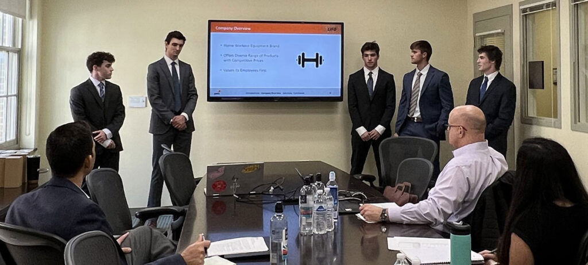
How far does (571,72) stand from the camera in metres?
4.17

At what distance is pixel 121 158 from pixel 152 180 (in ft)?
3.16

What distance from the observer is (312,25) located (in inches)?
211

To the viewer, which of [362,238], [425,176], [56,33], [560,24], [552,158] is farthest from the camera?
[56,33]

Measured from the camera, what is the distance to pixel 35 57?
16.3 feet

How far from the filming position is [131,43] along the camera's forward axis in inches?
210

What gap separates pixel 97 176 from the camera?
8.25 ft

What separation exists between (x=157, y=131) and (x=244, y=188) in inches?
83.7

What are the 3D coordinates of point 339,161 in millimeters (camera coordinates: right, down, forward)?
(529, 333, 5691)

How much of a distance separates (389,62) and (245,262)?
4.38 meters

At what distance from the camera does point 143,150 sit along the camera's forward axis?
17.8 feet

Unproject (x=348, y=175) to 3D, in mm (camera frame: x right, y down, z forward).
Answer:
(382, 303, 3455)

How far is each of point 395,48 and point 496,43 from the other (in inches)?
42.8

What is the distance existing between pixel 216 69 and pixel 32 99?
1.88 m

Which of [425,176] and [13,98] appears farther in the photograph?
[13,98]

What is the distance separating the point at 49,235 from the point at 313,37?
4.17 meters

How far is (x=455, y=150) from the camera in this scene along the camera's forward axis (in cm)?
248

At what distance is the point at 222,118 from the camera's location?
18.1ft

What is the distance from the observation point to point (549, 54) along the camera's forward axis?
14.7 feet

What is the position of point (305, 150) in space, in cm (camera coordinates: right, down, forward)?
(13, 21, 565)

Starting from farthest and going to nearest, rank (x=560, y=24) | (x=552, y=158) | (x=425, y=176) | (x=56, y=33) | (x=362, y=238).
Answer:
1. (x=56, y=33)
2. (x=560, y=24)
3. (x=425, y=176)
4. (x=362, y=238)
5. (x=552, y=158)

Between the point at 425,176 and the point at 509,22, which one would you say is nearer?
the point at 425,176

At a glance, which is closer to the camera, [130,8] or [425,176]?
[425,176]
